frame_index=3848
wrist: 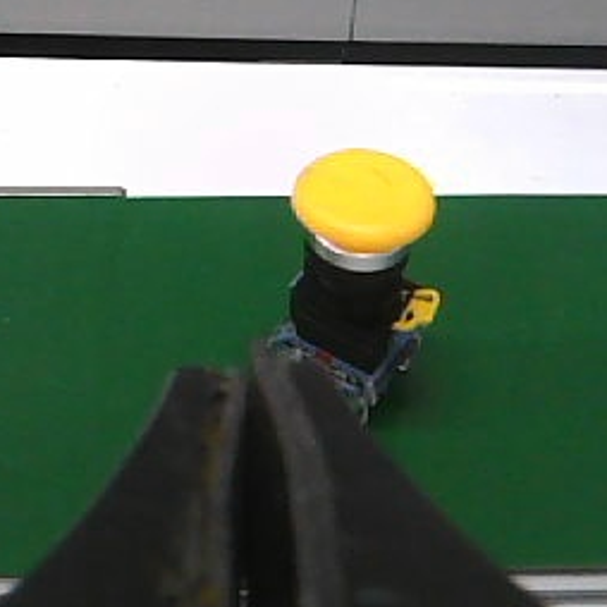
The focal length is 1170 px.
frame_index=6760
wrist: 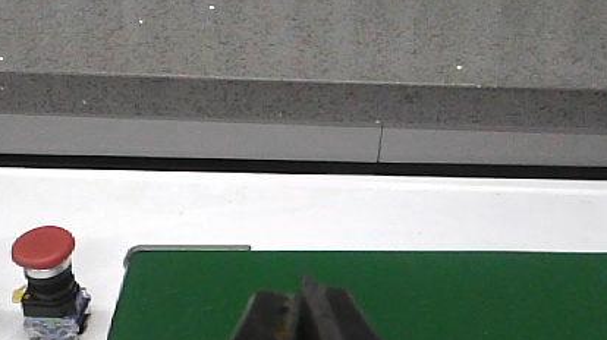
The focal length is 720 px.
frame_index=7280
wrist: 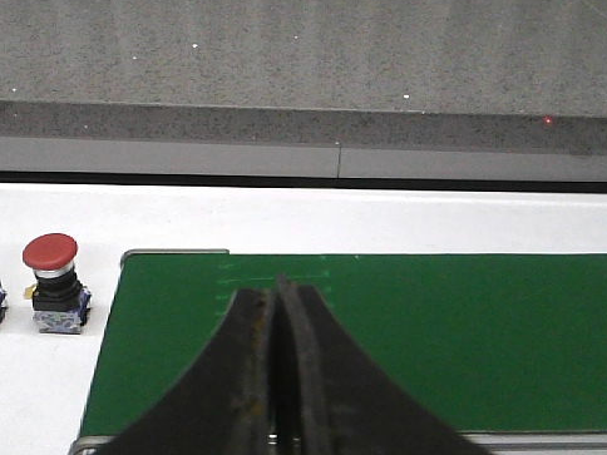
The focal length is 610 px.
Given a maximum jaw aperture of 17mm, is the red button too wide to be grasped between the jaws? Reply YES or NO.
YES.
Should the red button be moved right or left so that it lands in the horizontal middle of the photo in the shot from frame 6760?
Right.
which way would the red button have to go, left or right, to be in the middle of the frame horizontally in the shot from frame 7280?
Right.
